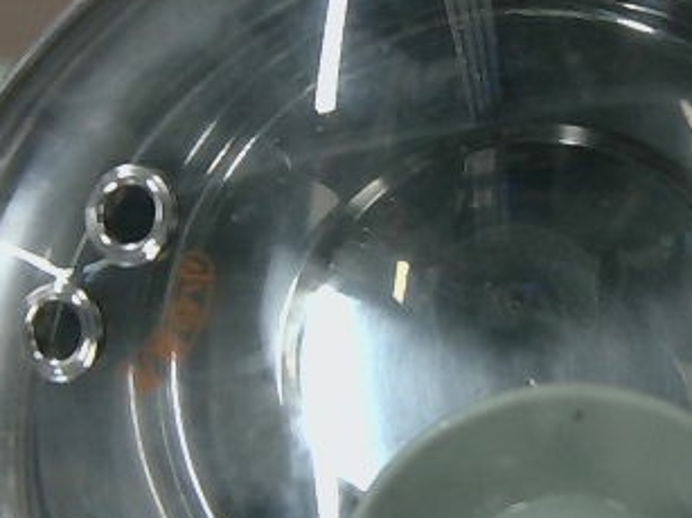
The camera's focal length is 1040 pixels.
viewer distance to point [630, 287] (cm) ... 26.4
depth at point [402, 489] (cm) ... 15.3
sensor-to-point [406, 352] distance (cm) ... 26.7
